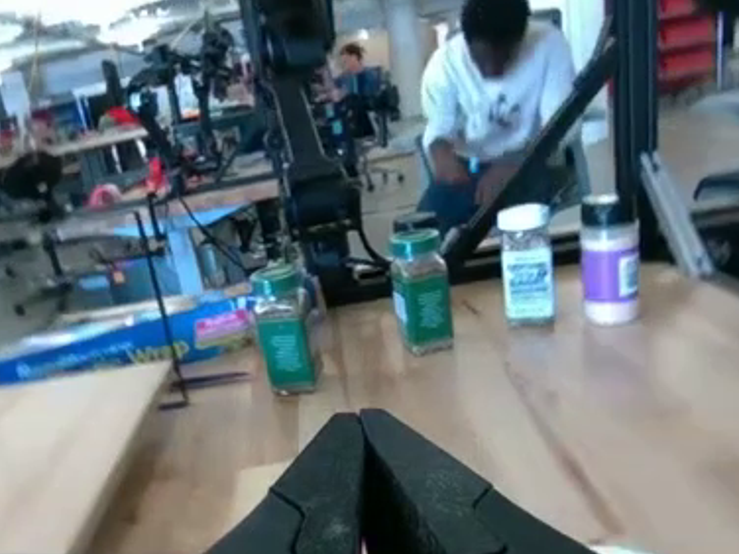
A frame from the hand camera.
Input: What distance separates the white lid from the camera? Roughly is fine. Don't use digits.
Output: fifty-seven centimetres
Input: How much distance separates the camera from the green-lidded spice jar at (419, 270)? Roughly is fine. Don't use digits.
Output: fifty-seven centimetres
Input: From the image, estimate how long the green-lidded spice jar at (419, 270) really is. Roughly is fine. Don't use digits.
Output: eleven centimetres
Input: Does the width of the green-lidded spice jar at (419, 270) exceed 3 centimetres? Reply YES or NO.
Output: YES
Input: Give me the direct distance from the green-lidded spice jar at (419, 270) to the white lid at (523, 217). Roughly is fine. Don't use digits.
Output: eleven centimetres
